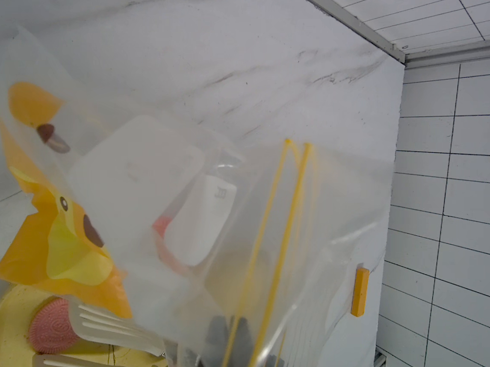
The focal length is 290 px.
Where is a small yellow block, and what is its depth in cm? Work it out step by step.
Location: (362, 275)
Edge pixels: (357, 316), (364, 268)
Size in the image = sqrt((364 - 357)^2 + (316 - 268)^2) = 49 px
True size ≈ 9.6 cm
Distance = focal length * true size / size in the image = 290 * 9.6 / 49 = 56.8 cm
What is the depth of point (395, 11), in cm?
50.1
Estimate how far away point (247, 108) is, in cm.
36.5
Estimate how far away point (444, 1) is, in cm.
45.9
